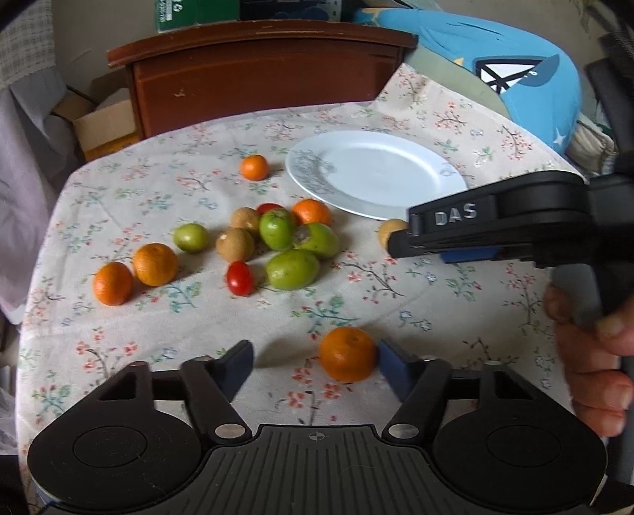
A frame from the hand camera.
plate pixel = (x=375, y=174)
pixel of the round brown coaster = Not in view.
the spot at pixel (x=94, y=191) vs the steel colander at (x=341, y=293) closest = Can't see any steel colander.
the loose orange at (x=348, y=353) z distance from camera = 15.1 centimetres.
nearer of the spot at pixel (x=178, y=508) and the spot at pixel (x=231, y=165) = The spot at pixel (x=178, y=508).
